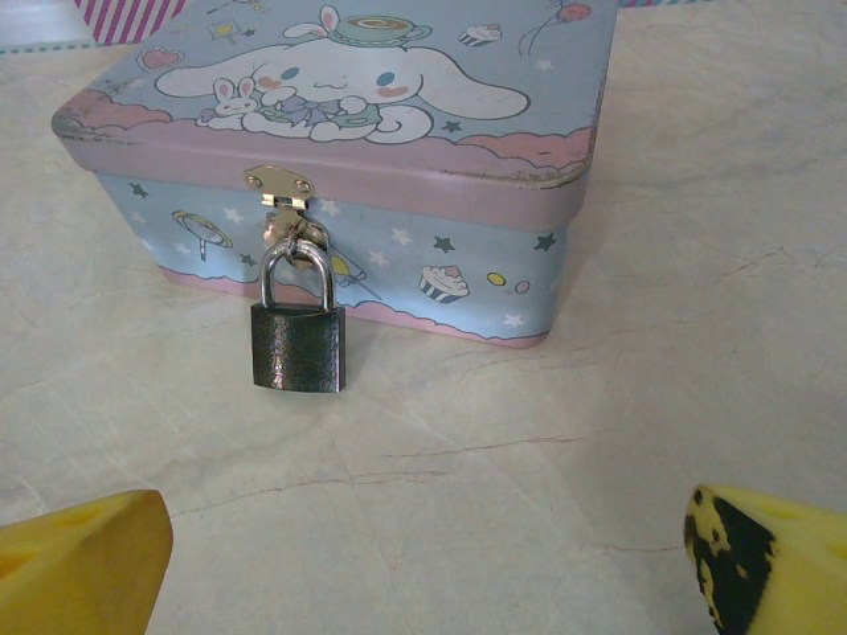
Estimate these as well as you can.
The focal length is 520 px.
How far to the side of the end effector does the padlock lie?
My estimate is 4.0 centimetres to the left.
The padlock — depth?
Maybe 16.9 centimetres.
